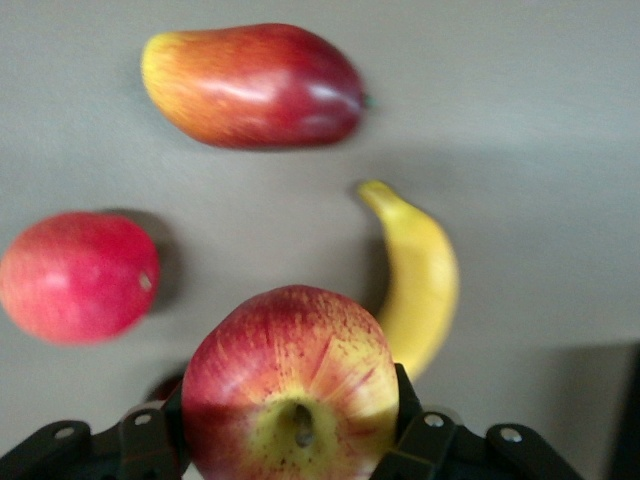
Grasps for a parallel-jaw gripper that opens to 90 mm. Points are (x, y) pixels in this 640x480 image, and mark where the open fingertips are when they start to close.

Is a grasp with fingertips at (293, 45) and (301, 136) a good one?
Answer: No

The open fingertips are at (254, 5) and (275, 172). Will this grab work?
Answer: Yes

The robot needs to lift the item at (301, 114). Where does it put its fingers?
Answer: [[253, 10], [259, 168]]

